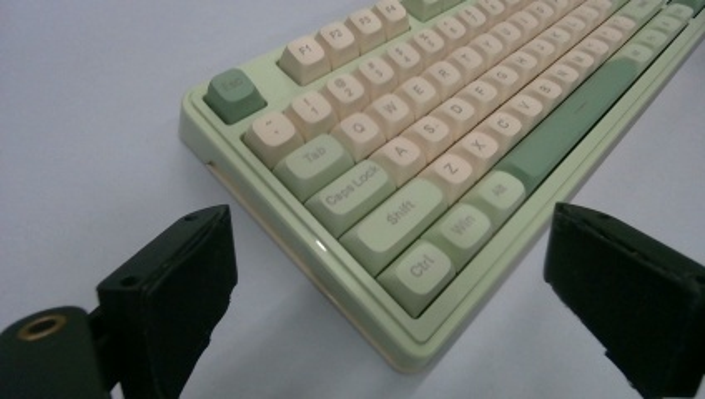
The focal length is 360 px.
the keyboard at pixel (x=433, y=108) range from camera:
7 inches
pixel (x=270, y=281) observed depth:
6 inches
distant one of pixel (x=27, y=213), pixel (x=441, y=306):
pixel (x=27, y=213)
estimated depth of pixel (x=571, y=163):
6 inches
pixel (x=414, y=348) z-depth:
4 inches
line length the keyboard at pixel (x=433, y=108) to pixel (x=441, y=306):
4 inches
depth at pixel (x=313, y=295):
6 inches
